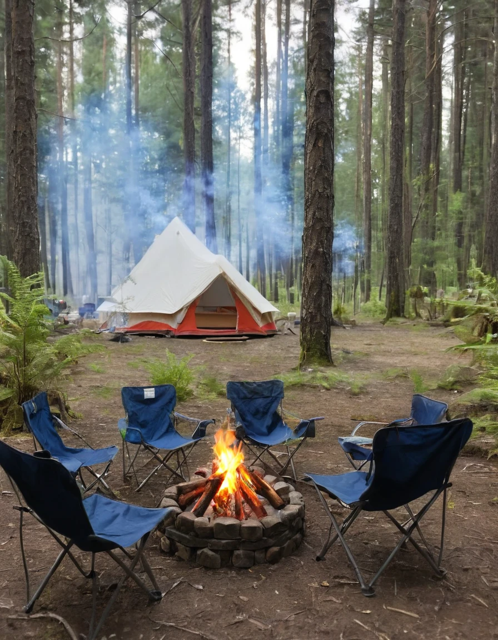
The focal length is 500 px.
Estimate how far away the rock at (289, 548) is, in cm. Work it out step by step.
Edges: (294, 542), (281, 556)
Physical size ≈ 10.1 cm
Size in pixels = √((294 − 281)² + (556 − 542)²) = 19 px
Distance from the camera = focal length × physical size ÷ size in pixels = 500 × 10.1 ÷ 19 = 265.8 cm
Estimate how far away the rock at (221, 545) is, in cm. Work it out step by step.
Edges: (207, 544), (239, 545)
Physical size ≈ 15.9 cm
Size in pixels = √((239 − 207)² + (545 − 544)²) = 32 px
Distance from the camera = focal length × physical size ÷ size in pixels = 500 × 15.9 ÷ 32 = 248.4 cm
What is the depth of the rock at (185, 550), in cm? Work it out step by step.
Edges: (175, 546), (192, 552)
Physical size ≈ 9.7 cm
Size in pixels = √((192 − 175)² + (552 − 546)²) = 18 px
Distance from the camera = focal length × physical size ÷ size in pixels = 500 × 9.7 ÷ 18 = 269.4 cm
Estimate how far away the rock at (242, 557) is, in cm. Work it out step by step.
Edges: (231, 559), (254, 559)
Physical size ≈ 11.3 cm
Size in pixels = 254 − 231 = 23 px
Distance from the camera = focal length × physical size ÷ size in pixels = 500 × 11.3 ÷ 23 = 245.7 cm
